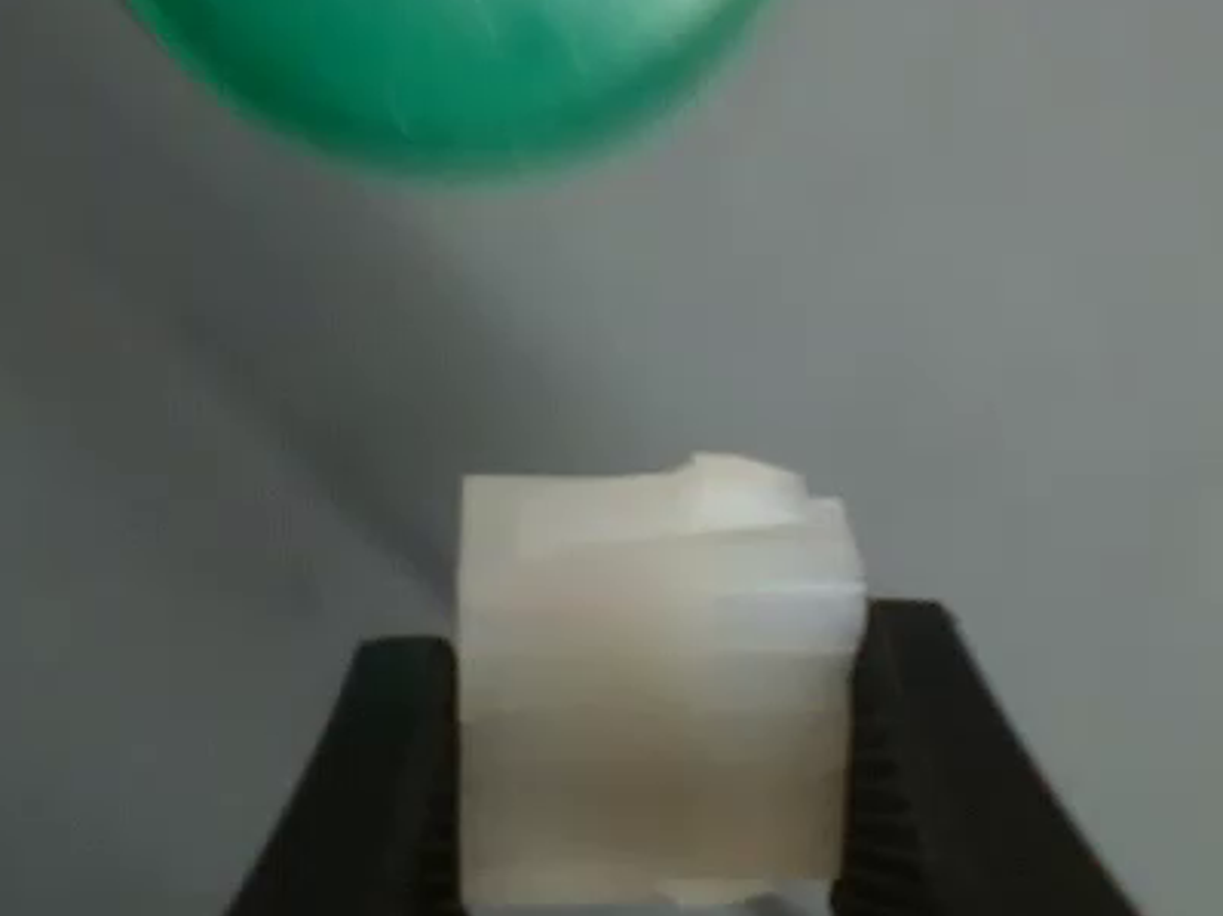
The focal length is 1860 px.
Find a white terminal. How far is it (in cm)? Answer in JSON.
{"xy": [660, 623], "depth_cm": 11.3}
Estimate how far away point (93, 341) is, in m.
0.235
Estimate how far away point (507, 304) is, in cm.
24.0
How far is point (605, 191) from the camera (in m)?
0.238
